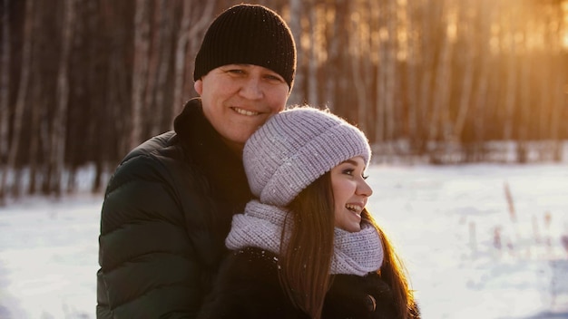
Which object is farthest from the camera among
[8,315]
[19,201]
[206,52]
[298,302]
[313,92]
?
[313,92]

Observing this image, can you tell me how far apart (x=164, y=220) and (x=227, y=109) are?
54 cm

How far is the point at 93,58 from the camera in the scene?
14969 mm

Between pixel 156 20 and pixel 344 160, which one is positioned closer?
pixel 344 160

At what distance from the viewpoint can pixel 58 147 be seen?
12.2 meters

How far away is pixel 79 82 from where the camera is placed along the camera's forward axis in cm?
1563

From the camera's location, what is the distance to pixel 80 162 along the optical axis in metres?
17.5

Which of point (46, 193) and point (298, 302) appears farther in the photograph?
point (46, 193)

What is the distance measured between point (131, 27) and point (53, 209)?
663 centimetres

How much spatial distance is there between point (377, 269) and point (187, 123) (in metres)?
0.84

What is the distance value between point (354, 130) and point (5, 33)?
1124 centimetres

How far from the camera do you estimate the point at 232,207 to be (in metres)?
2.22

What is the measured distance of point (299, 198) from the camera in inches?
81.5

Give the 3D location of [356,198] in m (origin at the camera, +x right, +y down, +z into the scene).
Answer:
(0.24, 0.13, 2.14)

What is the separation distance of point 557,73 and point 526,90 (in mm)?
2000

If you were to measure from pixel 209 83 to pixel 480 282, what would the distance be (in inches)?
163

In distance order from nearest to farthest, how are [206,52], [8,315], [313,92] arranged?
1. [206,52]
2. [8,315]
3. [313,92]

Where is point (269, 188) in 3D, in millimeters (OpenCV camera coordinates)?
(-45, 92, 2096)

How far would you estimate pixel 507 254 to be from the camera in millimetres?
6836

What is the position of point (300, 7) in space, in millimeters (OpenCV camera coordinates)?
(282, -2550, 10922)

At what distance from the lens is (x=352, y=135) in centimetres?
215

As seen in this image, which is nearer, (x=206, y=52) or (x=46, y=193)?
(x=206, y=52)

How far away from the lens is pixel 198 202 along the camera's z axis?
6.92 feet
